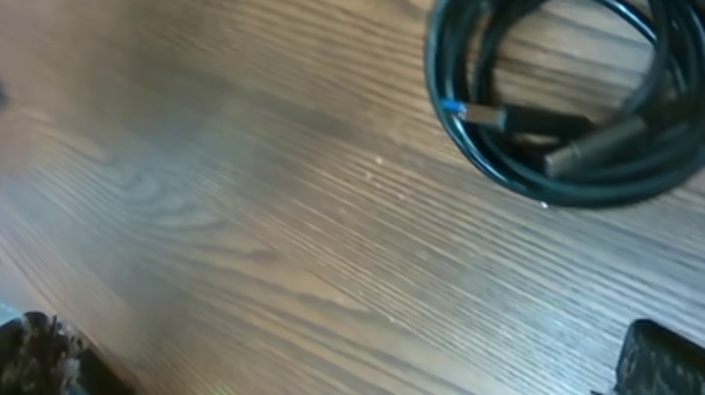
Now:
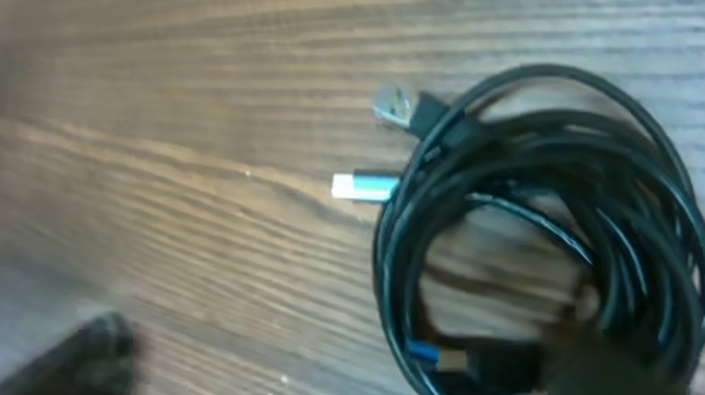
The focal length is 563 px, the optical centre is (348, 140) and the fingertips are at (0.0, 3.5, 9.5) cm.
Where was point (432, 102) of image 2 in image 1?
out of view
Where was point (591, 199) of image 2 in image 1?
out of view
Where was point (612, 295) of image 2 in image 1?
[661, 66]
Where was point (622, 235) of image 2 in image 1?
[693, 13]
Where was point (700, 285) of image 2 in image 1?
out of view
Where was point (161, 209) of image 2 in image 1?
[277, 15]
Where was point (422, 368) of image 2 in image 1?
[455, 124]
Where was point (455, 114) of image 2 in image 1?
out of view
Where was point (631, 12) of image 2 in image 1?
out of view
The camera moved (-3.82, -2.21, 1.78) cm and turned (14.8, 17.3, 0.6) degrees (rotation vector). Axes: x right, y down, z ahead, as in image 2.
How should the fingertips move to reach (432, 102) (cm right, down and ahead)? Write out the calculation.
In image 1: out of view, so can't triangulate
Estimated depth ≈ 19.2 cm
Right of the camera = (x - centre x) · depth / focal length = (432 - 348) · 19.2 / 563 = 2.9 cm
Down from the camera = (y - centre y) · depth / focal length = (102 - 140) · 19.2 / 563 = -1.3 cm
From the fingertips = (right, down, depth) - fingertips = (2.9, -1.3, 19.2) - (0.0, 3.5, 9.5) = (2.9, -4.8, 9.7) cm
Between the fingers? no
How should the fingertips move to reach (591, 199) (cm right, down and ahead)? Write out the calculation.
In image 1: out of view, so can't triangulate
Estimated depth ≈ 16.8 cm
Right of the camera = (x - centre x) · depth / focal length = (591 - 348) · 16.8 / 563 = 7.3 cm
Down from the camera = (y - centre y) · depth / focal length = (199 - 140) · 16.8 / 563 = 1.8 cm
From the fingertips = (right, down, depth) - fingertips = (7.3, 1.8, 16.8) - (0.0, 3.5, 9.5) = (7.3, -1.7, 7.3) cm
Between the fingers? no
